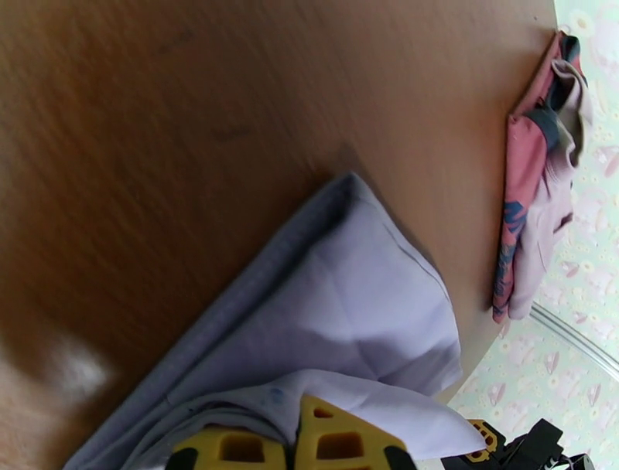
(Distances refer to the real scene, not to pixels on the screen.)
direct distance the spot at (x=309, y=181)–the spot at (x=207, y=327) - 1.8 inches
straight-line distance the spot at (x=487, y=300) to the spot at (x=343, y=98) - 12.9 inches
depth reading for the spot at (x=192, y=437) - 2.4 inches
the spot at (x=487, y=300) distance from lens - 12.3 inches
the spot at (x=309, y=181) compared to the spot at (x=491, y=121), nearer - the spot at (x=309, y=181)
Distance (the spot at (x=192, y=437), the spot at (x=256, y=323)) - 1.4 inches
